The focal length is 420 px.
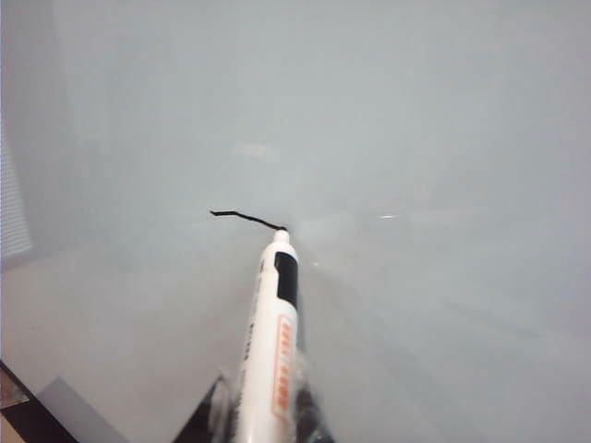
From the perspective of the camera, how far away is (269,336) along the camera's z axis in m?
0.11

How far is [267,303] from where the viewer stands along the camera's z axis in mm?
125

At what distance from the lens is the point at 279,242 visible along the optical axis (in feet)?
0.52
